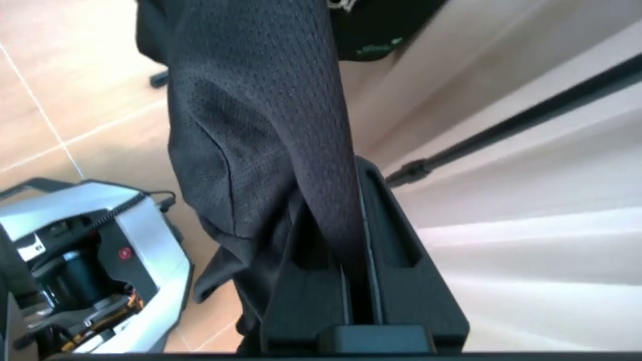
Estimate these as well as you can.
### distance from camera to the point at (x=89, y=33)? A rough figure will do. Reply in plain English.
Measured from the camera, the point at (x=89, y=33) is 111 cm away.

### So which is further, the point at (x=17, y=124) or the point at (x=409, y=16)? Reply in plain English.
Comparing the point at (x=409, y=16) and the point at (x=17, y=124), the more distant object is the point at (x=17, y=124).

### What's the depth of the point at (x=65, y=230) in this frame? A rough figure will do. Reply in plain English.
Relative to the camera, the point at (x=65, y=230) sits at a depth of 80 cm.

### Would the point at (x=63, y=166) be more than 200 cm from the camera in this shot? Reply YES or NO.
NO.

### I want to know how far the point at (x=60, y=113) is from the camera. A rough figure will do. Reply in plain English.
Along the camera's viewing axis, the point at (x=60, y=113) is 104 cm out.

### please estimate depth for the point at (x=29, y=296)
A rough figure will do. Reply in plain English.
From where the picture was taken, the point at (x=29, y=296) is about 33 cm away.

